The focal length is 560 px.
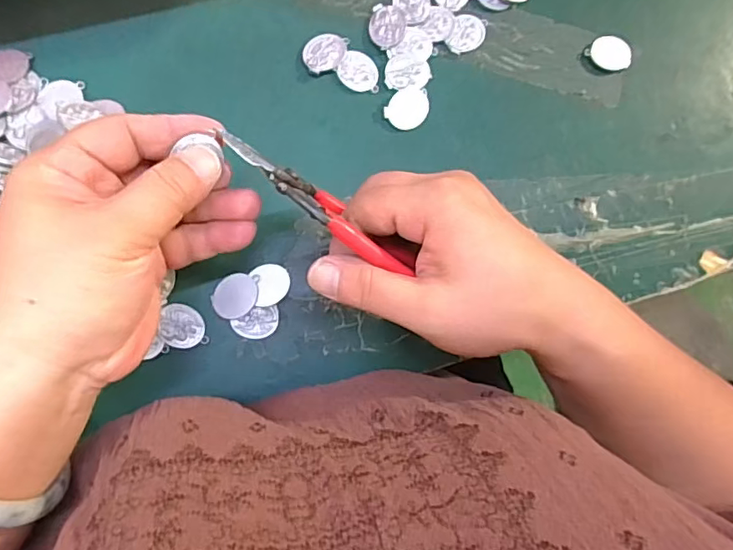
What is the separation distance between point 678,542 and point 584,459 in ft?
0.117

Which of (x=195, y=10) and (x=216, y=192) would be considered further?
(x=195, y=10)

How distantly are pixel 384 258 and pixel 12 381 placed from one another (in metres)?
0.141

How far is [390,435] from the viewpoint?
220 mm

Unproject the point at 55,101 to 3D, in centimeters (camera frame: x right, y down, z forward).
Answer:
(-16.2, -9.1, 28.2)

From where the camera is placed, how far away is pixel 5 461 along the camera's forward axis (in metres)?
0.186

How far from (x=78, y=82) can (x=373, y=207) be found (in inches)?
7.10

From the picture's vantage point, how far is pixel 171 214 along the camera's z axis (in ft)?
0.665

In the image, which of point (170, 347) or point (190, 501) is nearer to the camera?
point (190, 501)

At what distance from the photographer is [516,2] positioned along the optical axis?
0.335m

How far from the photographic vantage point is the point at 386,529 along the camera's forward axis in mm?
174

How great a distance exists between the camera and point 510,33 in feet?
1.102

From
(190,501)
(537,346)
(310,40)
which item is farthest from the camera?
(310,40)

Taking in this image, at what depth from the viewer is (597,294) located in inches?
9.67

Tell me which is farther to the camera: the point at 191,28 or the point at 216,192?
the point at 191,28

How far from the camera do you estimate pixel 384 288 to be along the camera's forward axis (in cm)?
22.6

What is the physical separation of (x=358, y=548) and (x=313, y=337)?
139 mm

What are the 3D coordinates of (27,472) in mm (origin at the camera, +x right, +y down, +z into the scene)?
(-124, 72, 198)

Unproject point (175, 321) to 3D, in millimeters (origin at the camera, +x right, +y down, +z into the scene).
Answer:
(-99, 24, 283)

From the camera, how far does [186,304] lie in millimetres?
286

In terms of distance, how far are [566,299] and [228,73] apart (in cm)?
21.1

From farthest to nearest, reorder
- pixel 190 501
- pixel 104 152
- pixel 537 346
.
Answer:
pixel 537 346
pixel 104 152
pixel 190 501

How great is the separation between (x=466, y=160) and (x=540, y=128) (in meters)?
0.050
